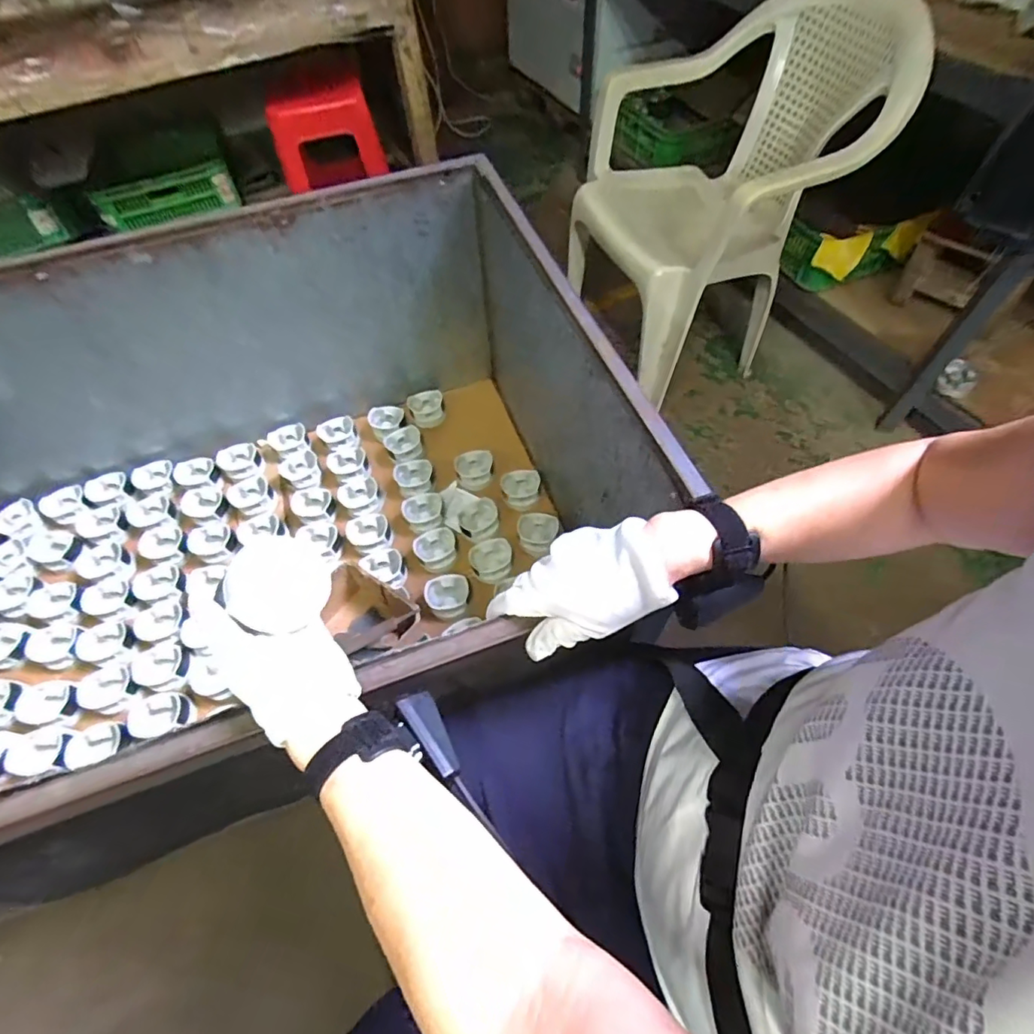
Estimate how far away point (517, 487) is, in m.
0.996
